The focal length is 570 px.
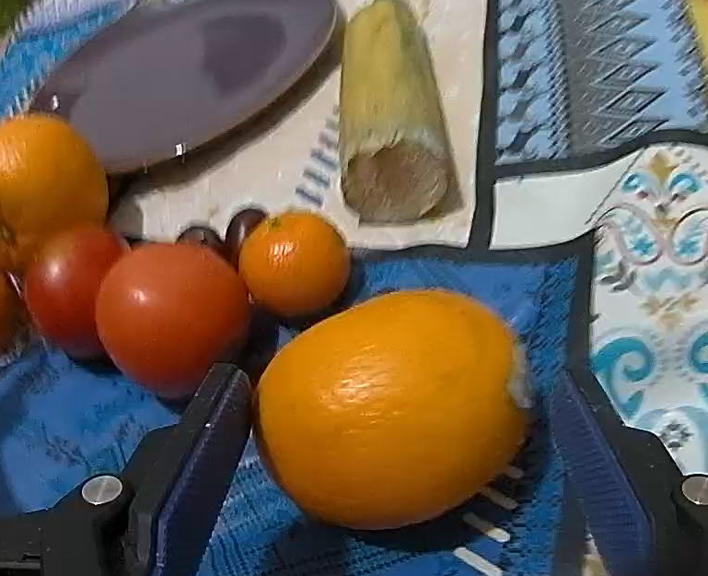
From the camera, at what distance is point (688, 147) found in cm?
15.9

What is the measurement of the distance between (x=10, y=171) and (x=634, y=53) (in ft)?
0.787

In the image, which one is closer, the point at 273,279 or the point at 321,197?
the point at 273,279

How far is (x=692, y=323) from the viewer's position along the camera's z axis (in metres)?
0.133

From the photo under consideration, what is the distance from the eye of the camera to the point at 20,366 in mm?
196

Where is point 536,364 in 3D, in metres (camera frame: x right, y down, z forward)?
(0.049, 0.021, 0.147)

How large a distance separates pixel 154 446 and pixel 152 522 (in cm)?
1.9

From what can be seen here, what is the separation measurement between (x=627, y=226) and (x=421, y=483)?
102 mm

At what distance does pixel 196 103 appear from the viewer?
0.277 meters

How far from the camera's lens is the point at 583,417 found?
0.304 ft

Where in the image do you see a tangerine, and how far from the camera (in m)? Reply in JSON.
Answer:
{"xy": [292, 262], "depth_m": 0.169}

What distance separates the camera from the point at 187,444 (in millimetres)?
90

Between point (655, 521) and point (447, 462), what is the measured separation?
4.5cm

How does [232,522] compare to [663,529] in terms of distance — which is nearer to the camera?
[663,529]

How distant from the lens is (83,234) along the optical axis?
0.183 meters

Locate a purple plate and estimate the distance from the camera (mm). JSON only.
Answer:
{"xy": [194, 62], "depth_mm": 306}

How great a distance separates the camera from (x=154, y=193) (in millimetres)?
244

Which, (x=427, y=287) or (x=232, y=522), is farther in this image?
(x=427, y=287)

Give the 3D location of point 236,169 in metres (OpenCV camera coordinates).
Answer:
(-0.051, -0.050, 0.238)
